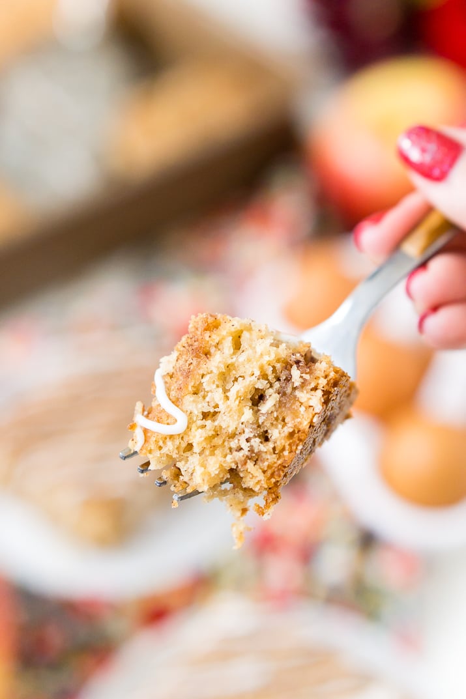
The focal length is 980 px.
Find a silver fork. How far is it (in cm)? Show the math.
Location: (360, 305)
Endpoints: (156, 485), (453, 224)
Apparent size = √((453 − 156)² + (485 − 224)²) = 395 px
True size ≈ 11.0 cm
Distance from the camera = focal length × true size / apparent size = 980 × 11.0 / 395 = 27.3 cm
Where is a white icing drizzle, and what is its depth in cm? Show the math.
Location: (167, 409)
Endpoints: (138, 451), (161, 370)
Apparent size = √((161 − 138)² + (451 − 370)²) = 84 px
True size ≈ 2.0 cm
Distance from the camera = focal length × true size / apparent size = 980 × 2.0 / 84 = 23.3 cm
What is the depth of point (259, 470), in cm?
23.5
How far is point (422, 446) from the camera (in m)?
0.389
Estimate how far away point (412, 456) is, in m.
0.389
